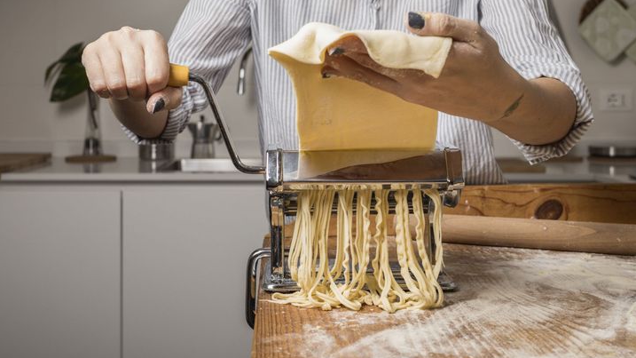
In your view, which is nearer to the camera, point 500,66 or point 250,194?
point 500,66

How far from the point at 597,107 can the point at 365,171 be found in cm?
219

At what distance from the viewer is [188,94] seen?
4.09ft

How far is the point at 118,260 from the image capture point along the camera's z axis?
6.85 ft

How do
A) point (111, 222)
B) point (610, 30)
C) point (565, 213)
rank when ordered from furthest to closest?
point (610, 30) > point (111, 222) > point (565, 213)

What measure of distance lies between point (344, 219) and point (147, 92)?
28 centimetres

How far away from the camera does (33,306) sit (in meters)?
2.10

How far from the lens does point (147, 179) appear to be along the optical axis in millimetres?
2092

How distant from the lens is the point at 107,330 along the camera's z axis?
2090 millimetres

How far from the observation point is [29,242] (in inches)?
82.4

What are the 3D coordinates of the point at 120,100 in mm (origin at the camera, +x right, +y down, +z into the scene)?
(-296, -117, 1069)

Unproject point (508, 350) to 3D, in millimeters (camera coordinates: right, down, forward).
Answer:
(179, 161, 668)

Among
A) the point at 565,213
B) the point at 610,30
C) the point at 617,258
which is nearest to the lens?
the point at 617,258

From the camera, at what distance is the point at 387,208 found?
0.88 metres

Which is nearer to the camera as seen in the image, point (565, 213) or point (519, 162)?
point (565, 213)

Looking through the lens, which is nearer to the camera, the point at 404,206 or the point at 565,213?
the point at 404,206

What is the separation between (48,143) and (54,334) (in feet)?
2.84

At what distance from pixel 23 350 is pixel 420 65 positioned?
6.05 feet

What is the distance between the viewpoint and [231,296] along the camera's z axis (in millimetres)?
2103

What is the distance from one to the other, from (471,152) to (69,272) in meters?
1.30

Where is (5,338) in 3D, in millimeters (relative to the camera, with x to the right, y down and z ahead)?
(-918, 467, 2109)

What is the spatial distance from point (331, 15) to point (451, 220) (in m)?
0.44

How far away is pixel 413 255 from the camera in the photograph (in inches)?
34.7
